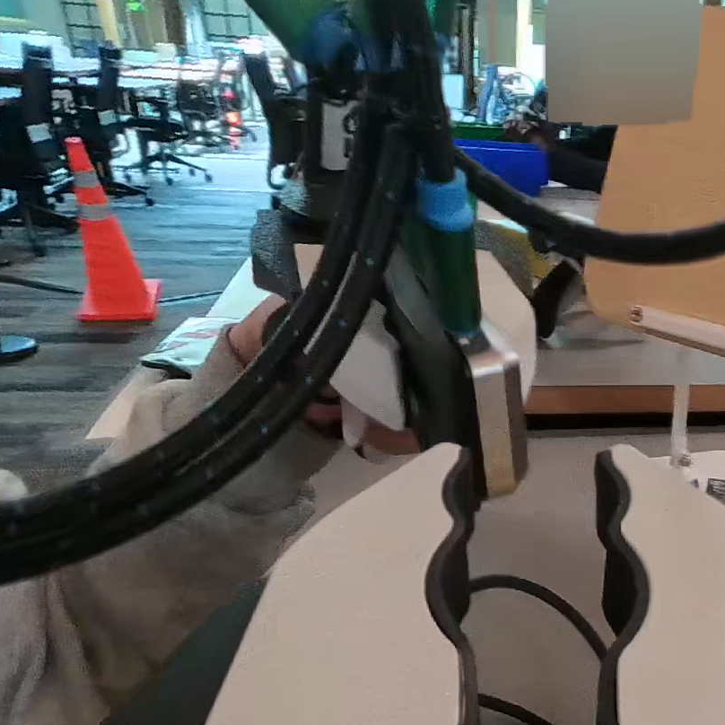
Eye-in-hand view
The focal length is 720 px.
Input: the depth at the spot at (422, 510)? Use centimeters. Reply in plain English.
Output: The depth of the spot at (422, 510) is 11 centimeters.
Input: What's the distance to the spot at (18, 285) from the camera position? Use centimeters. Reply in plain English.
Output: The camera is separated from the spot at (18, 285) by 395 centimeters.
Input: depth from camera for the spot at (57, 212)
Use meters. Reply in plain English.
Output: The depth of the spot at (57, 212) is 4.91 meters.
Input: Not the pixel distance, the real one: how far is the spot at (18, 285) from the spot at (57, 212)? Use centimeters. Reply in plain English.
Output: The segment joining the spot at (18, 285) and the spot at (57, 212) has a length of 108 centimeters.
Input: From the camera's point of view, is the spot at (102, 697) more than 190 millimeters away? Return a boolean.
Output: true
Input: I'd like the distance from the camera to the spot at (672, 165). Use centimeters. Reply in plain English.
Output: Relative to the camera, the spot at (672, 165) sits at a depth of 55 centimeters.
